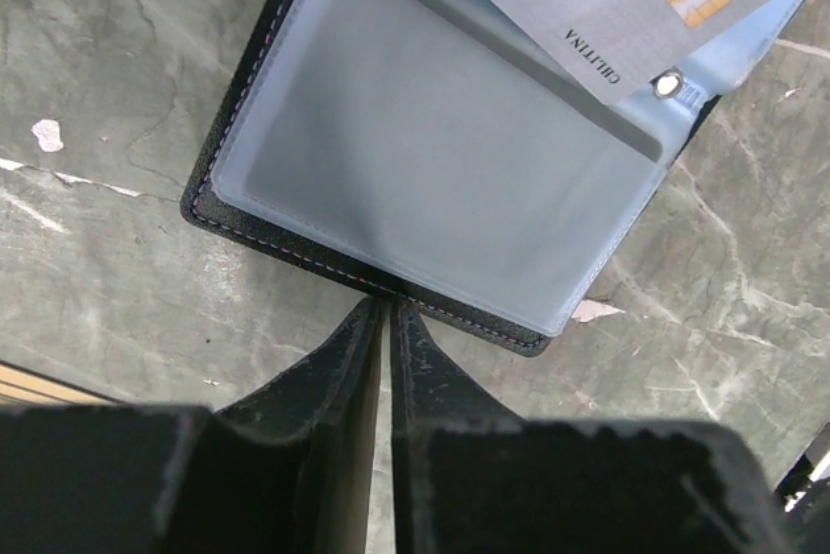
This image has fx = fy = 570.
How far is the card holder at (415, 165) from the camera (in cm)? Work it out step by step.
Actual span ≈ 9.7 cm
Opposite edges: (266, 5), (670, 163)
Span in pixels = sqrt((670 - 266)^2 + (163 - 5)^2) = 434 px
Depth = focal length * actual span / span in pixels = 570 * 9.7 / 434 = 12.7 cm
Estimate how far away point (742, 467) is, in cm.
3.2
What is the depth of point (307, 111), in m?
0.12
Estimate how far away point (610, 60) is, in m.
0.12
